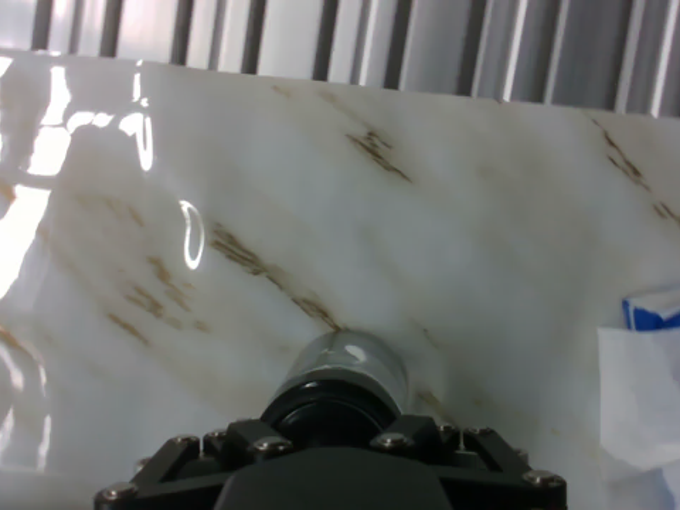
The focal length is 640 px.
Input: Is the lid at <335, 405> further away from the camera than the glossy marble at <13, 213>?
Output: no
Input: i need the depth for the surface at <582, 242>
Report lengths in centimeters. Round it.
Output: 36 centimeters
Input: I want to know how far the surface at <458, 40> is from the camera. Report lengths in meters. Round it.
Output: 0.36 meters
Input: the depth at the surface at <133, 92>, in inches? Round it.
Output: 14 inches
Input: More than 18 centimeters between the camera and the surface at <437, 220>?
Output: yes
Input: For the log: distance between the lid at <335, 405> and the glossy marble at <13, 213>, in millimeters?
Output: 241 millimeters
